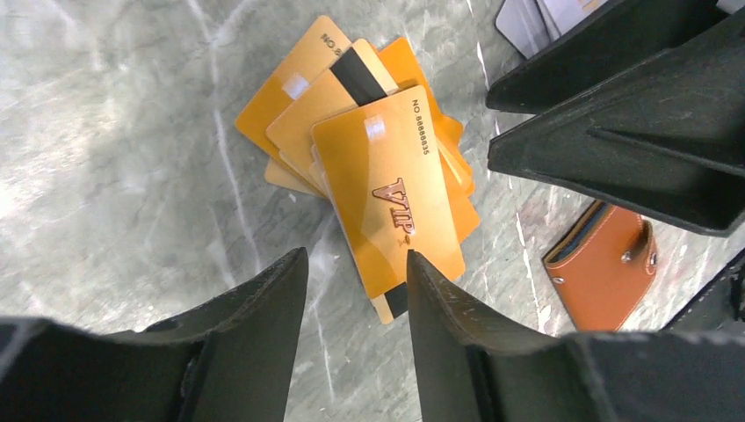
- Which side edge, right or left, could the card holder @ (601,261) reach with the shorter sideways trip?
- Right.
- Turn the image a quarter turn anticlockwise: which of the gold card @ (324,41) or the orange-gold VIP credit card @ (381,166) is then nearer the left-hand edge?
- The gold card.
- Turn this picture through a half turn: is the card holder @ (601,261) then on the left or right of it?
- Left.
